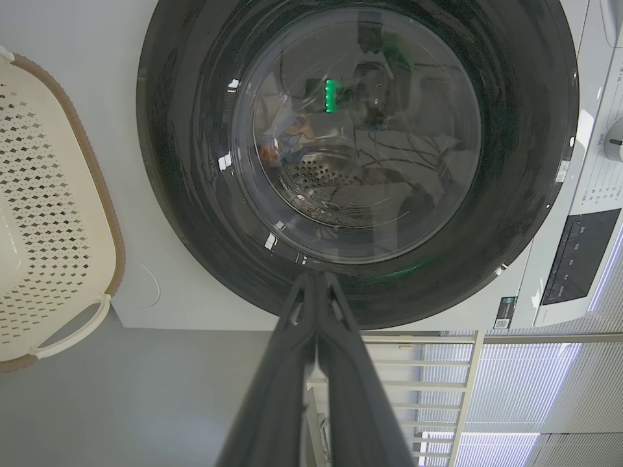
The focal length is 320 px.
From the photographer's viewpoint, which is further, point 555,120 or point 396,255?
point 396,255

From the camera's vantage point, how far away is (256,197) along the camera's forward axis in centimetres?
41.0

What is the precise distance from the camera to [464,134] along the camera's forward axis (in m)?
0.348

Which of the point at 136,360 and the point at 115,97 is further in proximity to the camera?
the point at 136,360

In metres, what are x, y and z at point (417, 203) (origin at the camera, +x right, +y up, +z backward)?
(0.132, 0.037, -0.391)

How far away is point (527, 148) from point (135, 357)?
732 millimetres

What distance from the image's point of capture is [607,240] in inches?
14.13

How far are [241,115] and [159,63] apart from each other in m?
0.098

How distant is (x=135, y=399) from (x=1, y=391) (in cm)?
27.4

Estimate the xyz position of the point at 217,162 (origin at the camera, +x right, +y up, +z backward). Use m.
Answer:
(-0.108, 0.081, -0.363)

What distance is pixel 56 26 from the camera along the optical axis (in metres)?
0.333

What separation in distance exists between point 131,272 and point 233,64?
0.354 m

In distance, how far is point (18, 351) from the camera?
11.71 inches

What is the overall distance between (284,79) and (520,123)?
0.254 meters

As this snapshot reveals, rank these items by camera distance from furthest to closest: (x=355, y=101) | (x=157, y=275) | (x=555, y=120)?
(x=157, y=275)
(x=355, y=101)
(x=555, y=120)

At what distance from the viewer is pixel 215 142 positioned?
0.352 metres

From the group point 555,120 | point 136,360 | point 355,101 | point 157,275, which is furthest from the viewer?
point 136,360

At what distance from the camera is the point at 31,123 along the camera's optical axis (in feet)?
1.165

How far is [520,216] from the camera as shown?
322 mm

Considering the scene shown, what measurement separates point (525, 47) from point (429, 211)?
0.190m

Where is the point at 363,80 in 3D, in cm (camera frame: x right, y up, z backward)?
(5.7, 17.1, -34.6)

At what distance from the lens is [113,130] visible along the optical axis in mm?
383

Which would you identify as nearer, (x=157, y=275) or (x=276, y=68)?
(x=276, y=68)
